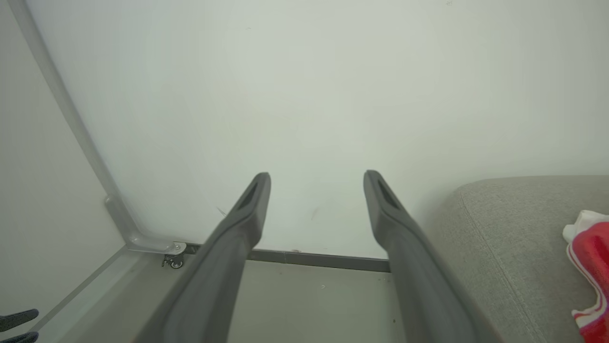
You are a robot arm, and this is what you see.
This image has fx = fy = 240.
farthest of the grey seat seen at (513, 247) and the spot at (173, 122):
the spot at (173, 122)
the spot at (535, 212) depth from viewpoint:
0.283 m
the spot at (161, 111) depth estimate:
0.536 m
measured depth of the spot at (472, 92):
0.377 m
distance camera to the spot at (343, 132):
0.463 m
